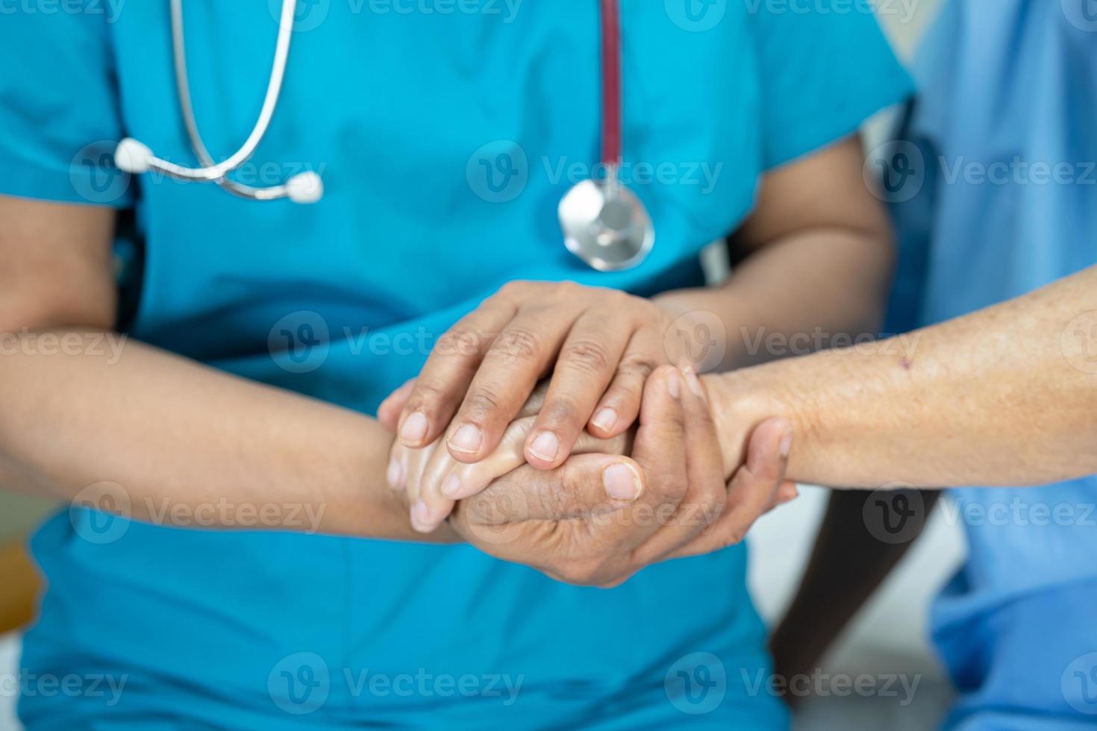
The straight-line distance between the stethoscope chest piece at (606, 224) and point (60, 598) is 311 mm.
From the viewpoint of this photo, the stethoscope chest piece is 725 mm away.
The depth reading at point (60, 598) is 756 mm.
